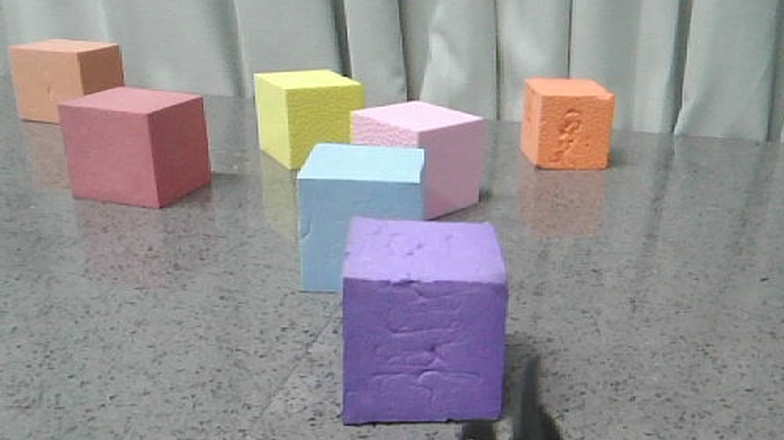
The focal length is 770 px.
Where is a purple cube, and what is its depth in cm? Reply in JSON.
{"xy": [426, 284], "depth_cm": 26.5}
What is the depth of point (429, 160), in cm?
47.2
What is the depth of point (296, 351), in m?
0.330
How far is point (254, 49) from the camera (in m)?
0.761
